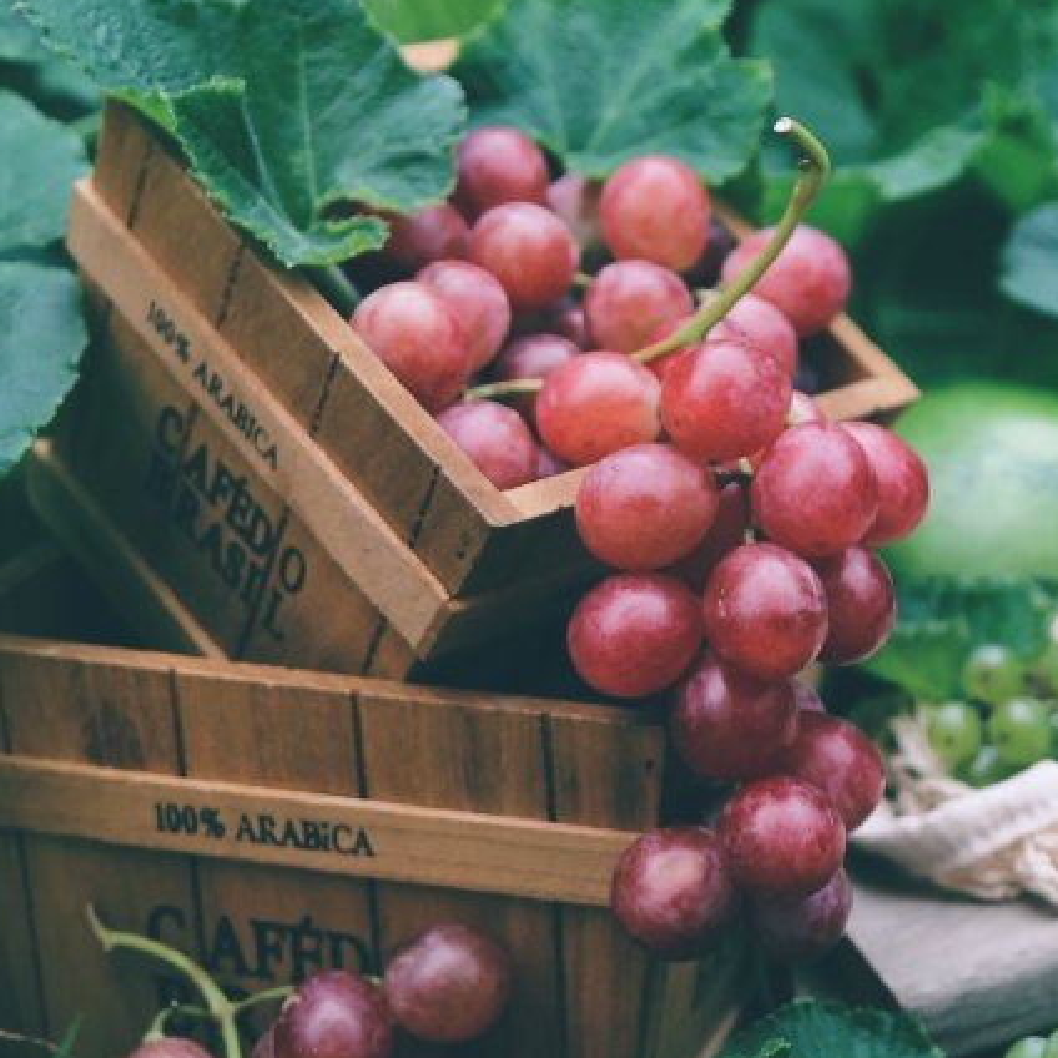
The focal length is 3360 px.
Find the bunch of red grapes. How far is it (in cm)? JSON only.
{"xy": [679, 500], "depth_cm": 63.0}
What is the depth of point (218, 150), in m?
0.660
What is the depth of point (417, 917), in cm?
68.4
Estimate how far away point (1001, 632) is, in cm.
77.6
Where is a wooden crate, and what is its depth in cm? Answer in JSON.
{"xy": [298, 440], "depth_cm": 66.1}
